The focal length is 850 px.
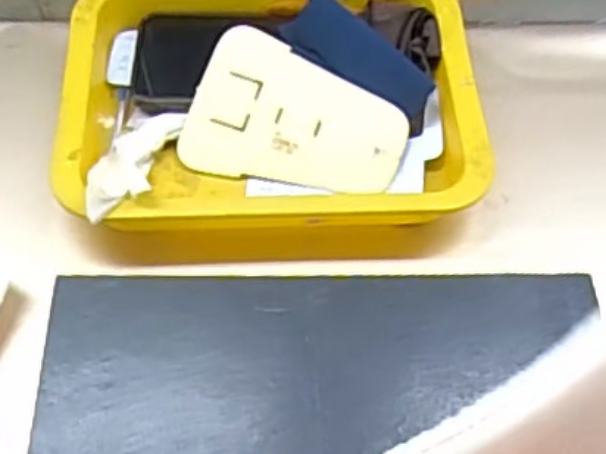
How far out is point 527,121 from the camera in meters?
0.57

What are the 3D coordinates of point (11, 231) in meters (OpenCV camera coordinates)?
(-0.171, 0.003, 0.494)

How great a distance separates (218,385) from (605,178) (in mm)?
288

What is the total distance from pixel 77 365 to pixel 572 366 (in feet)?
1.03

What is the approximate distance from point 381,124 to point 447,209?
7.7 centimetres

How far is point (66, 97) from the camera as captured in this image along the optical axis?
1.704 feet

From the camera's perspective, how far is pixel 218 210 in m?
0.49

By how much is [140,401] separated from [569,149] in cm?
32.0

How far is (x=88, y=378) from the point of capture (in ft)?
1.43

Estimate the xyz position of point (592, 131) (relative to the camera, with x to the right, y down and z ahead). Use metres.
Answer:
(0.192, -0.064, 0.569)

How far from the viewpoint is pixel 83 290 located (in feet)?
1.51

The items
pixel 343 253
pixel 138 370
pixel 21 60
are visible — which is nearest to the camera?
pixel 138 370

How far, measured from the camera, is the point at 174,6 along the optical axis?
582mm

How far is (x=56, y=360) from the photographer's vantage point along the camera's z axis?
44.1cm

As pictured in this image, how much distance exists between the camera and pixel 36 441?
418 millimetres

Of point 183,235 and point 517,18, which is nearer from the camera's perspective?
point 183,235

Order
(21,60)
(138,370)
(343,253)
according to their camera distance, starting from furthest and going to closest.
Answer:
(21,60)
(343,253)
(138,370)

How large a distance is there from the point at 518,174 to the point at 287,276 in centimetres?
17.5

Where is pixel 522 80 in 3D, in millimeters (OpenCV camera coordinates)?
(151, -101, 585)

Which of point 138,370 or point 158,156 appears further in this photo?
point 158,156

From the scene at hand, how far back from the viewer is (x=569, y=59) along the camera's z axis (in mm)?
600

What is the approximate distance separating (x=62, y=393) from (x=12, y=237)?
110 mm

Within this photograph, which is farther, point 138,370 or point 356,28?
point 356,28
